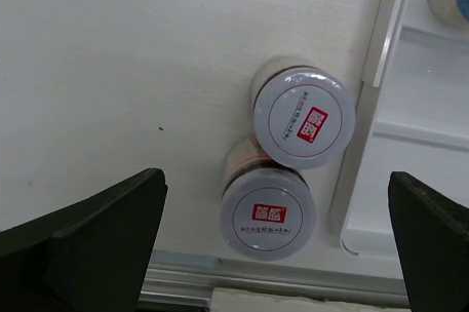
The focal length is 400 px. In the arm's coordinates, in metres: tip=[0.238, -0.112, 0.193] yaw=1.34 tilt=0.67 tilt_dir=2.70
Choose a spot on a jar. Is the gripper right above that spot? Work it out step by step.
Jar: at (304, 112)
Where the gripper would land: (256, 126)
Error right in the picture ≈ 0.028 m
Error up in the picture ≈ 0.008 m
Picture right, in the arm's axes = (cos(yaw), sin(yaw)) = (cos(1.34), sin(1.34)) = (0.229, 0.973)
Picture up, in the arm's axes = (-sin(yaw), cos(yaw)) = (-0.973, 0.229)
Move = error right * picture right + error up * picture up = 0.028 * (0.229, 0.973) + 0.008 * (-0.973, 0.229) = (-0.001, 0.029) m
Goal = tip + move = (0.238, -0.112) + (-0.001, 0.029) = (0.237, -0.083) m
Distance to move = sqrt((-0.001)^2 + 0.029^2) = 0.029 m
Lined up (within 0.02 m)? 0.029 >= 0.02, so no
